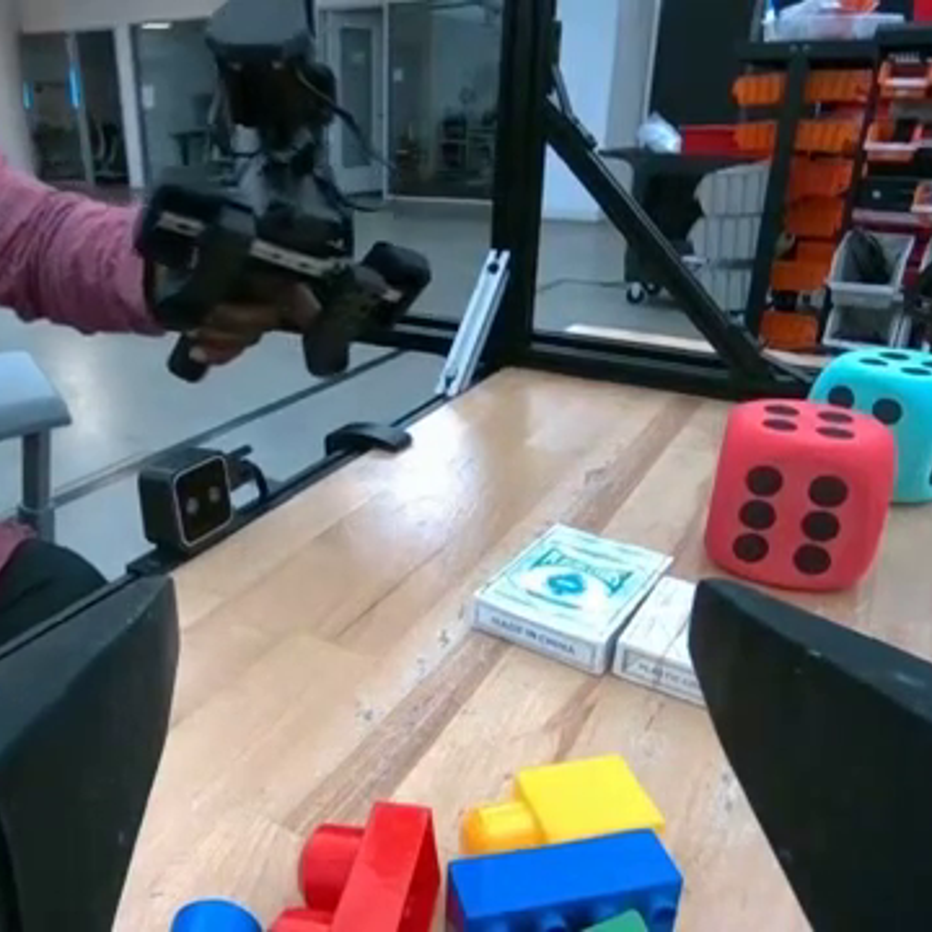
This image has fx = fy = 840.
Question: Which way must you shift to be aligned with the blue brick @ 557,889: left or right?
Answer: right

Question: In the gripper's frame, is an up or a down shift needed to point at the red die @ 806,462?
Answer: down

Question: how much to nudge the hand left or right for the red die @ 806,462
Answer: right by 203 millimetres

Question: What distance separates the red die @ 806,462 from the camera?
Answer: 400 millimetres

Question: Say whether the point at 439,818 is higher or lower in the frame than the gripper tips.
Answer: lower

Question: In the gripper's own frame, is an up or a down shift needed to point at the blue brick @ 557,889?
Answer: down

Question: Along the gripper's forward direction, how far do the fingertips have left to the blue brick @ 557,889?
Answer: 73 millimetres

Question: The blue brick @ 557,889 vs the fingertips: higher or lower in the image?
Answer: lower

